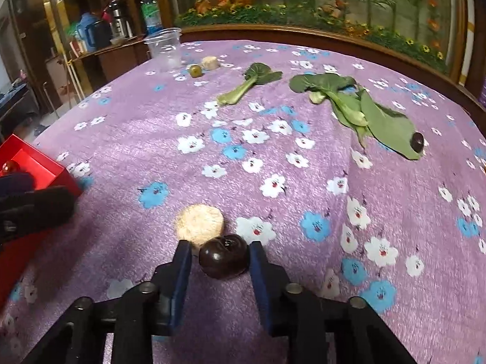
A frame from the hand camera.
the beige chunk at (198, 223) depth estimate (centimetres): 12.8
camera depth of the dark round fruit at (223, 256) (centimetres): 11.0
required jaw opening for the dark round fruit at (223, 256) (centimetres): 2.7
the purple flower-printed cloth at (365, 199) depth (from camera) (centimetres): 14.2
